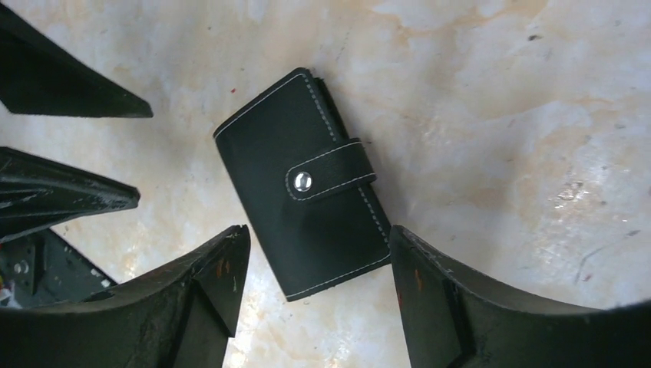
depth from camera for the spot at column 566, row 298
approx. 14.0 cm
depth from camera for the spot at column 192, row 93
approx. 21.7 cm
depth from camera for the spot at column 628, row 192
approx. 12.6 cm
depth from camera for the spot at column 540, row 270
approx. 14.3 cm
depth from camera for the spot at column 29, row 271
approx. 34.0 cm
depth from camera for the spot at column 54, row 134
approx. 30.0 cm
